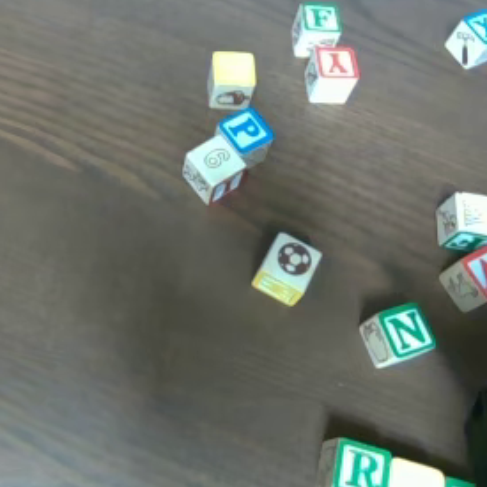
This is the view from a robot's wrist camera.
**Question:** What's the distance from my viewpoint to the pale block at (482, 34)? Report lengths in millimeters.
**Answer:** ~456mm.

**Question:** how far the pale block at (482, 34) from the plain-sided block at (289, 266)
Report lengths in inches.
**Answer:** ~10.5in.

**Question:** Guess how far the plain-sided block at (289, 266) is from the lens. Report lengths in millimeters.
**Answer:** ~354mm.

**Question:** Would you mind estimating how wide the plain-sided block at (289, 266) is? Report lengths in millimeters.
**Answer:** ~29mm.

